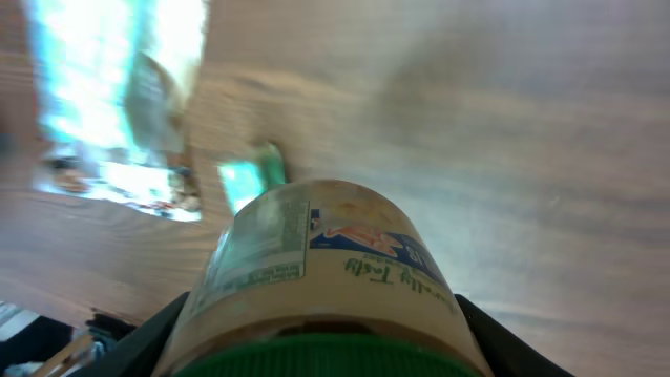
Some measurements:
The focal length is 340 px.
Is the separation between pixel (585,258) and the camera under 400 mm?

yes

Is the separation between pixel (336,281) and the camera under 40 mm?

no

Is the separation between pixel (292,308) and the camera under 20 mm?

no

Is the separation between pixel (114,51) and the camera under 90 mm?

no

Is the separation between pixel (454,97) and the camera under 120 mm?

no

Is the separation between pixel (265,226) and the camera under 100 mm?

yes

